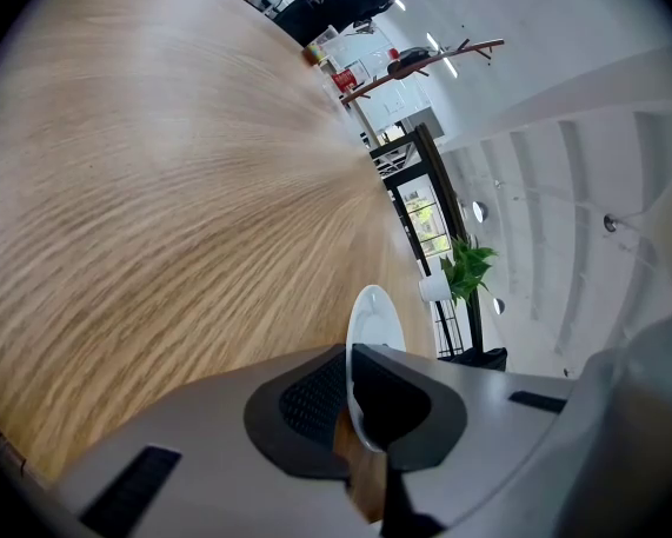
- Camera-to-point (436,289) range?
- 524 mm
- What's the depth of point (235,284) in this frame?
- 75 mm
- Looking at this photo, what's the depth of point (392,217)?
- 511 mm
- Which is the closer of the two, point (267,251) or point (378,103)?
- point (267,251)
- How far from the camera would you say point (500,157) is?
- 2740 mm
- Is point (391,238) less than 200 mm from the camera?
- no
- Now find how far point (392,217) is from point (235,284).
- 514 mm
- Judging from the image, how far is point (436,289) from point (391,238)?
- 272 mm
